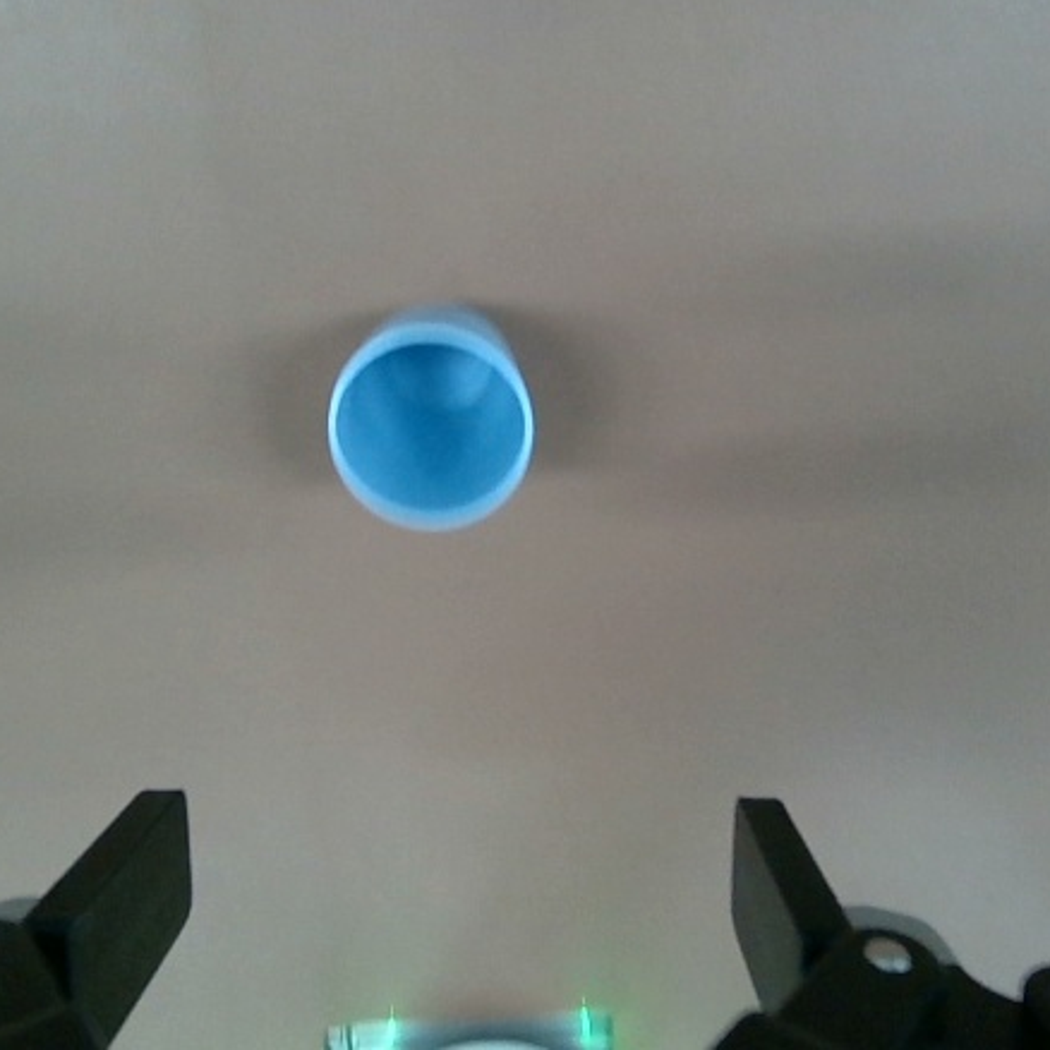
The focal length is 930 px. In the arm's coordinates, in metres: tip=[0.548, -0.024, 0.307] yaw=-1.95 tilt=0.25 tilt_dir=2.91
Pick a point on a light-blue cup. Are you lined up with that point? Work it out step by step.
Light-blue cup: at (432, 420)
Where the gripper would land: (477, 376)
Error right in the picture ≈ -0.022 m
Error up in the picture ≈ -0.020 m
Picture right, in the arm's axes = (cos(yaw), sin(yaw)) = (cos(-1.95), sin(-1.95)) = (-0.370, -0.929)
Picture up, in the arm's axes = (-sin(yaw), cos(yaw)) = (0.929, -0.370)
Move = error right × picture right + error up × picture up = -0.022 × (-0.370, -0.929) + (-0.020) × (0.929, -0.370) = (-0.010, 0.028) m
Target = tip + move = (0.548, -0.024) + (-0.010, 0.028) = (0.538, 0.004) m
Distance to move = √((-0.010)² + 0.028²) = 0.030 m
Lined up (within 0.02 m)? 0.030 ≥ 0.02, so no
